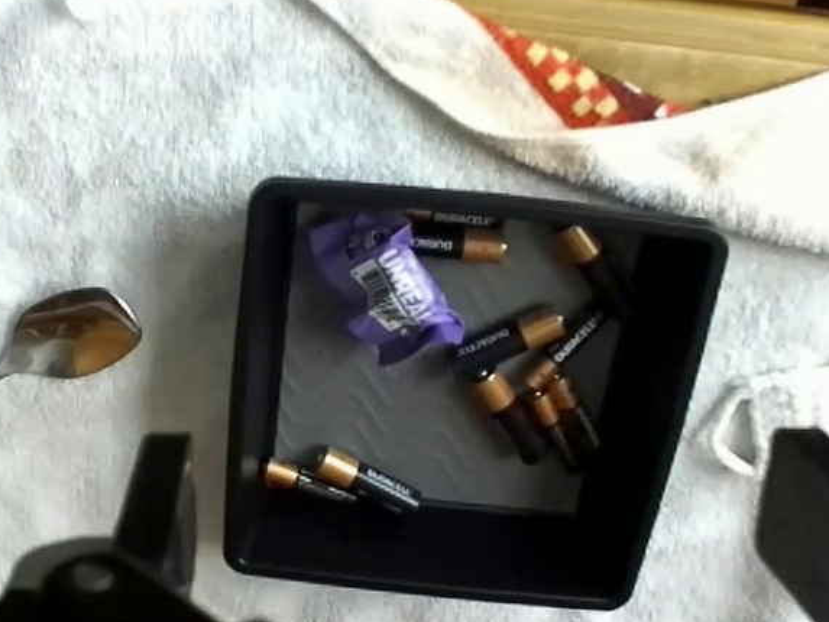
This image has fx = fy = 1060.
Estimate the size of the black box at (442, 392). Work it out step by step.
True size ≈ 17.0 cm
Edges: (233, 371), (683, 417)
Size in the image = sqrt((683 - 233)^2 + (417 - 371)^2) = 452 px
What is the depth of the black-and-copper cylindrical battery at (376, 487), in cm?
47.1
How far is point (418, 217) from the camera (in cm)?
41.2
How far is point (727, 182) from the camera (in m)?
0.40
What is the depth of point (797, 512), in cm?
15.0
